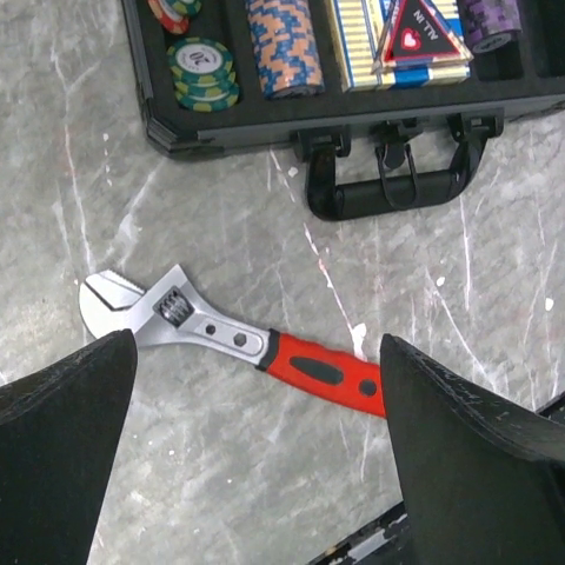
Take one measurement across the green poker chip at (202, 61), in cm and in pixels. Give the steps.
Physical span ≈ 3.7 cm
Endpoints: (170, 61), (232, 61)
Apparent span = 232 − 170 = 62 px
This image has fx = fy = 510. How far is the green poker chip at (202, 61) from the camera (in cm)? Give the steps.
Distance = focal length × physical span ÷ apparent span = 510 × 3.7 ÷ 62 = 30.4 cm
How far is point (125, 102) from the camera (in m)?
0.33
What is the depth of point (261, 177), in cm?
35.6
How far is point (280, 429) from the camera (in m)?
0.35
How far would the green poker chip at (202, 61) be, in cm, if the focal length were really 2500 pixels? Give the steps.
Distance = focal length × physical span ÷ apparent span = 2500 × 3.7 ÷ 62 = 149.2 cm
